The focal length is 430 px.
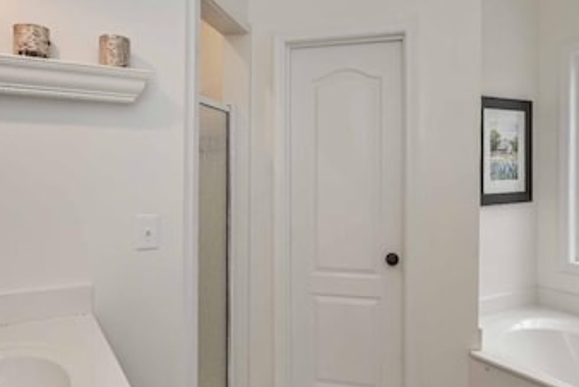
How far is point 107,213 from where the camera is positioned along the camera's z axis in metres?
1.55

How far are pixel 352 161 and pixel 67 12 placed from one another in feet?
4.86

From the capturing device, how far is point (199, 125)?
1.84 m

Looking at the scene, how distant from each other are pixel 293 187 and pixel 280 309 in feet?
2.19

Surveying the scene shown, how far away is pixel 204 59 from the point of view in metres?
2.72

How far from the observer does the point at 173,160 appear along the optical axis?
63.9 inches

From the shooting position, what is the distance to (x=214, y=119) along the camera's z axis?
2.09 metres

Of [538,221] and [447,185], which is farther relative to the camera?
[538,221]

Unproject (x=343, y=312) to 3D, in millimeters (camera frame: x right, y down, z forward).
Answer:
(293, 648, 2357)

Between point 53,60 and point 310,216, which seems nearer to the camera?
point 53,60

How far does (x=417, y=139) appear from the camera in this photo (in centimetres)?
215

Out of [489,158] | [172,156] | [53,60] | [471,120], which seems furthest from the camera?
[489,158]

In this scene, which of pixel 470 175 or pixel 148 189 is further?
pixel 470 175

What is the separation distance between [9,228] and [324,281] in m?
1.53

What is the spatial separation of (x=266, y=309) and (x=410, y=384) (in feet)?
2.71

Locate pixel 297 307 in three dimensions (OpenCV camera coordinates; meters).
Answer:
(0.04, 0.63, 2.39)

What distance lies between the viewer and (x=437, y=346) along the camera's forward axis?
2168 mm

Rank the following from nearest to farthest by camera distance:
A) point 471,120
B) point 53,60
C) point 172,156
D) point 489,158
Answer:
1. point 53,60
2. point 172,156
3. point 471,120
4. point 489,158

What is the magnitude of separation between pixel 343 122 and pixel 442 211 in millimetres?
692

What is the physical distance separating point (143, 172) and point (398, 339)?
62.0 inches

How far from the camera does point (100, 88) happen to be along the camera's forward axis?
1443 millimetres

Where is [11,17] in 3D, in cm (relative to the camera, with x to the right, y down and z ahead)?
(-94, -60, 140)

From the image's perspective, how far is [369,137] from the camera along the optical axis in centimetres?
230
